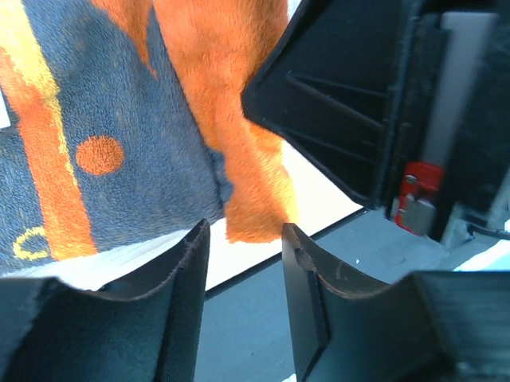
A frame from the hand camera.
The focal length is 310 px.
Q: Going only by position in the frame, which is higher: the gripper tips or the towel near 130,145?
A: the towel near 130,145
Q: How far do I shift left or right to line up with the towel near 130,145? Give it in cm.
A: left 5.2 centimetres
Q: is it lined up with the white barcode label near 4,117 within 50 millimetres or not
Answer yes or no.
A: no
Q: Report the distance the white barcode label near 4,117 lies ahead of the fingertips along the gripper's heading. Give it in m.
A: around 0.019 metres
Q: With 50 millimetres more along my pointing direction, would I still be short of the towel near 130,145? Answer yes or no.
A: no
